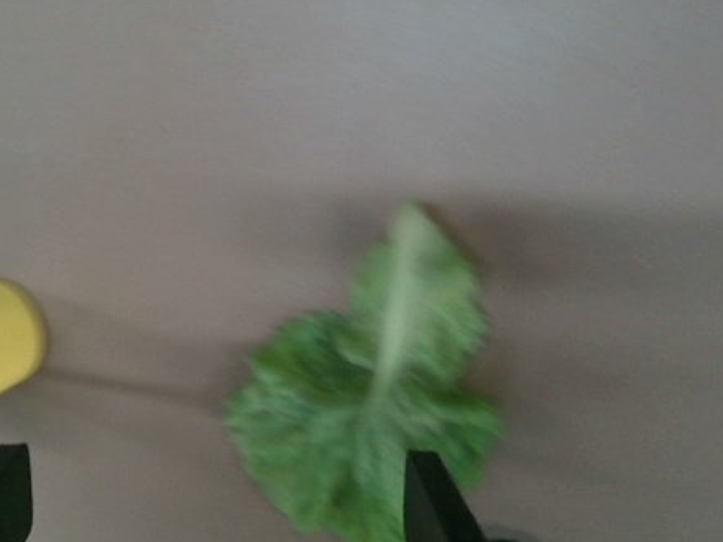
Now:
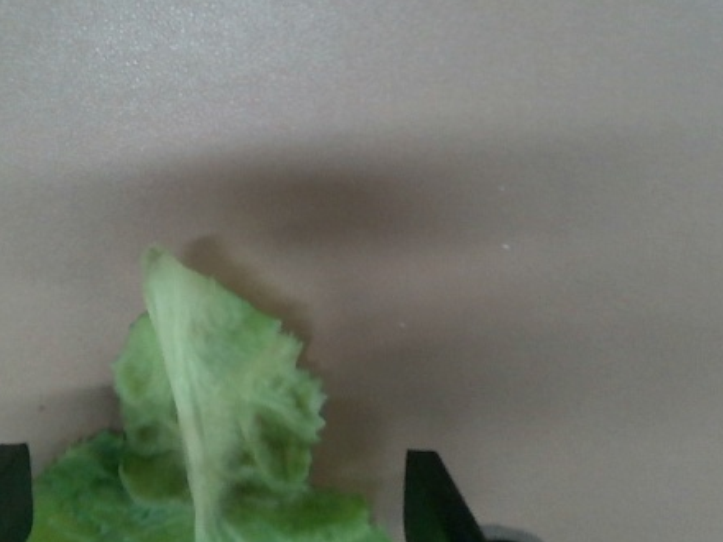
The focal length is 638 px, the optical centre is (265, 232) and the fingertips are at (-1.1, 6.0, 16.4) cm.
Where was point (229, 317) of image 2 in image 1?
[440, 253]
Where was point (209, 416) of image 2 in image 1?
[408, 311]
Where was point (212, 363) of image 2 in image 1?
[421, 279]
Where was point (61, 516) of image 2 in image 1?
[289, 354]
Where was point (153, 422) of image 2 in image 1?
[368, 310]
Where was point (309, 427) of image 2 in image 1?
[468, 341]
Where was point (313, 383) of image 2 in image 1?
[478, 314]
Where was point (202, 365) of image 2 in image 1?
[415, 278]
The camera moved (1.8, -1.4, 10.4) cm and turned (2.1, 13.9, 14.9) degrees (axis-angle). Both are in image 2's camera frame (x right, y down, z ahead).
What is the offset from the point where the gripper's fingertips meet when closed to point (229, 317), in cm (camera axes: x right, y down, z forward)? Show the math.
Same point in image 1: (440, 253)
Lens distortion: small
Corrected for the turn = (440, 253) rotated by (-2.1, -13.9, -14.9) degrees = (285, 251)
Parallax in y = 251 - 317 = -66 px
Pixels from centre = 251 - 232 = 19 px
Depth = (focal length × move down - pixels from centre × move ahead) / parallax = (638 × (-1.4) - 19 × 10.4) / (-66) = (-893.2 - 197.6) / (-66) = -1090.8 / (-66) = 16.5 cm
Right of the camera = (x - centre x) × depth / focal length = (229 - 265) × 16.5 / 638 = -0.9 cm
Down from the camera = (y - centre y) × depth / focal length = (317 - 232) × 16.5 / 638 = 2.2 cm
Offset = (right, down, depth) - fingertips = (-0.9, 2.2, 16.5) - (-1.1, 6.0, 16.4) = (0.2, -3.8, 0.1) cm
Between the fingers? no
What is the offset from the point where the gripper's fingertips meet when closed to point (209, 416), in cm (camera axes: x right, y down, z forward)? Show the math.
Same point in image 1: (408, 311)
Lens distortion: small
Corrected for the turn = (408, 311) rotated by (-2.1, -13.9, -14.9) degrees = (271, 313)
Parallax in y = 313 - 416 = -103 px
Pixels from centre = 313 - 232 = 81 px
Depth = (focal length × move down - pixels from centre × move ahead) / parallax = (638 × (-1.4) - 81 × 10.4) / (-103) = (-893.2 - 842.4) / (-103) = -1735.6 / (-103) = 16.9 cm
Right of the camera = (x - centre x) × depth / focal length = (209 - 265) × 16.9 / 638 = -1.5 cm
Down from the camera = (y - centre y) × depth / focal length = (416 - 232) × 16.9 / 638 = 4.9 cm
Offset = (right, down, depth) - fingertips = (-1.5, 4.9, 16.9) - (-1.1, 6.0, 16.4) = (-0.4, -1.1, 0.5) cm
Between the fingers? maybe
